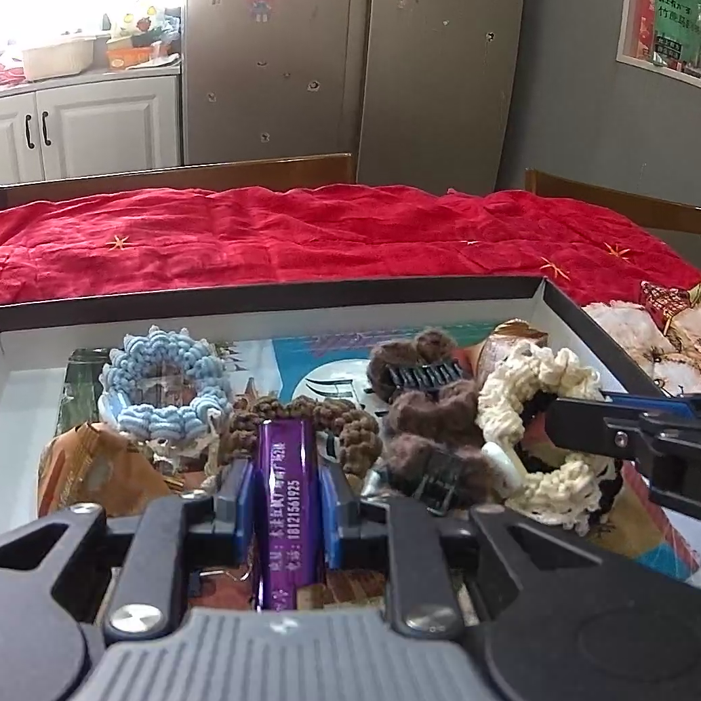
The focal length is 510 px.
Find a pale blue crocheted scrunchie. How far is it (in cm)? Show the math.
Position in the image: (142, 356)
Opposite edges: (99, 378), (231, 391)
Span in pixels = sqrt((231 - 99)**2 + (391 - 378)**2) = 133 px
Actual span ~ 5.9 cm
Depth = focal length * actual span / span in pixels = 510 * 5.9 / 133 = 22.6 cm
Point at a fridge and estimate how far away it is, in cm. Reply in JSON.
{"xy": [365, 38], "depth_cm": 108.6}
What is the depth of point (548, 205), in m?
0.49
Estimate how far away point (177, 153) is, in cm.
151.2
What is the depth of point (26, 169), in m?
1.42
